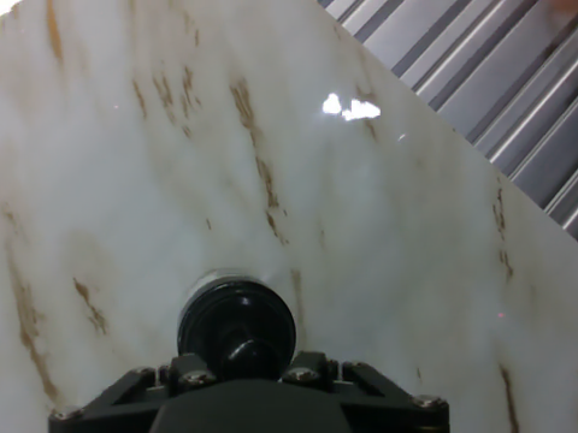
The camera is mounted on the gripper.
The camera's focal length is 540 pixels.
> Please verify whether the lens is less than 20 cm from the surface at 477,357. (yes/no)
No
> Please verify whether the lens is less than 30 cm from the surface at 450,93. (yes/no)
No
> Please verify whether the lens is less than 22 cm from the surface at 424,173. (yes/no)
No
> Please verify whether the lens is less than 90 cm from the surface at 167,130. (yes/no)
Yes
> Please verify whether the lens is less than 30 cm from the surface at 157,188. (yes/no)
No
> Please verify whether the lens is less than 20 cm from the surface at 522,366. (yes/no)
No
